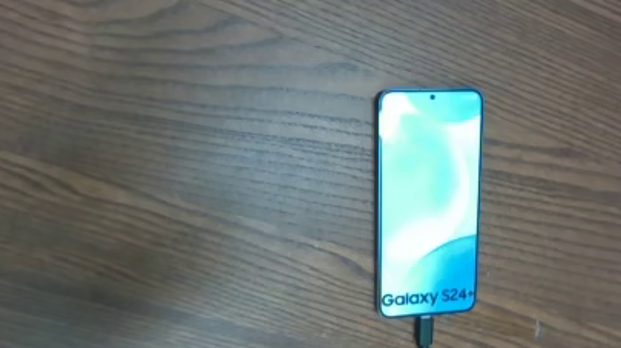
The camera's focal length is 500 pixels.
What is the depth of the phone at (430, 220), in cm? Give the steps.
True span ~ 15.7 cm
Edges: (430, 89), (430, 315)
Span in the image = 315 - 89 = 226 px
Distance from the camera = focal length * true span / span in the image = 500 * 15.7 / 226 = 34.7 cm
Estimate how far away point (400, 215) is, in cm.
34.4
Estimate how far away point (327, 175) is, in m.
0.34
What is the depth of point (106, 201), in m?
0.32
